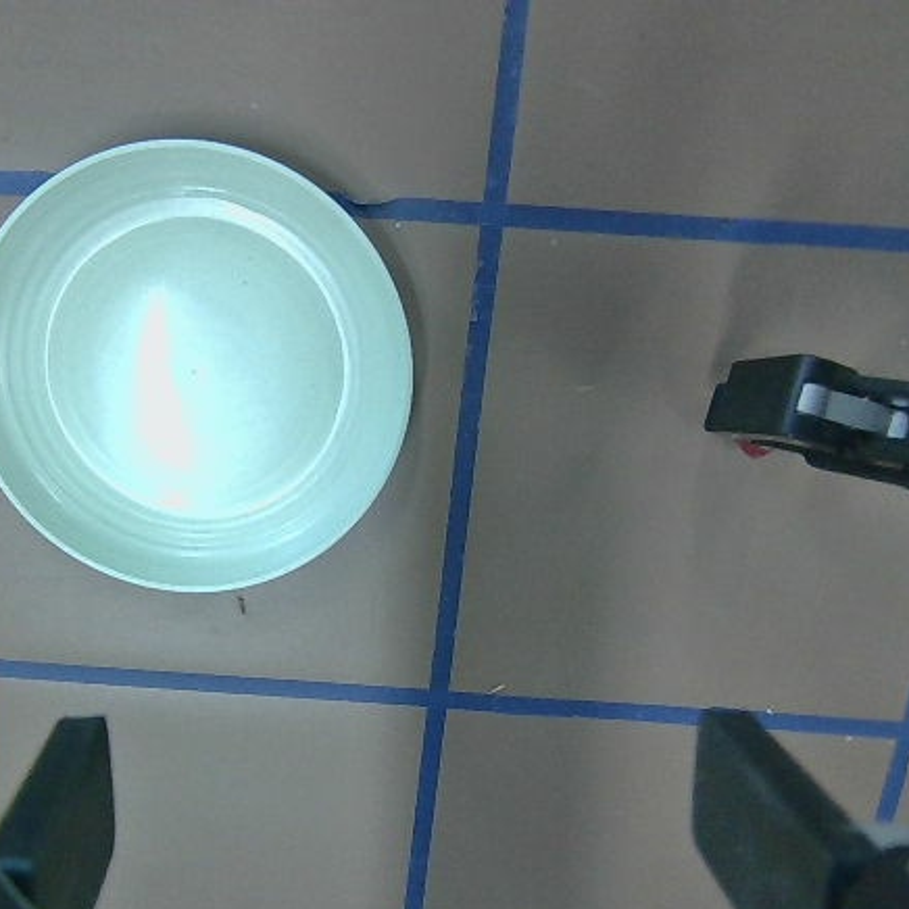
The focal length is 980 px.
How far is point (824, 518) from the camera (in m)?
0.461
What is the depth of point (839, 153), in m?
0.411
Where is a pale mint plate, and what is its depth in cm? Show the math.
Position in the image: (186, 349)
Endpoints: (23, 203), (347, 528)
Size in pixels = √((347 − 23)² + (528 − 203)²) = 459 px
Physical size ≈ 19.6 cm
Distance = focal length × physical size ÷ size in pixels = 980 × 19.6 ÷ 459 = 41.8 cm
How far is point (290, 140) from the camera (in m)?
0.417
